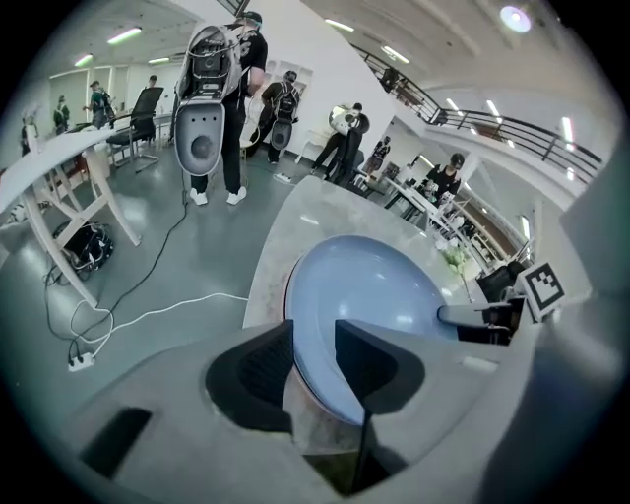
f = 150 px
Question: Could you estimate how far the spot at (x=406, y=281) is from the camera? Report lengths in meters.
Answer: Around 0.188 meters.

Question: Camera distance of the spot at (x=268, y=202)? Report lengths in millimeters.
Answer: 1558 millimeters or so.

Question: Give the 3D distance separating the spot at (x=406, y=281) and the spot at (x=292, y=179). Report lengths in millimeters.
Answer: Roughly 2363 millimeters.

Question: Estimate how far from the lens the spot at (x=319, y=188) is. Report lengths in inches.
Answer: I'd say 17.8 inches.

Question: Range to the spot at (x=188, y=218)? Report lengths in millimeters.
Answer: Looks like 996 millimeters.

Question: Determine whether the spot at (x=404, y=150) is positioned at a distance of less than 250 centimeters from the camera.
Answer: No

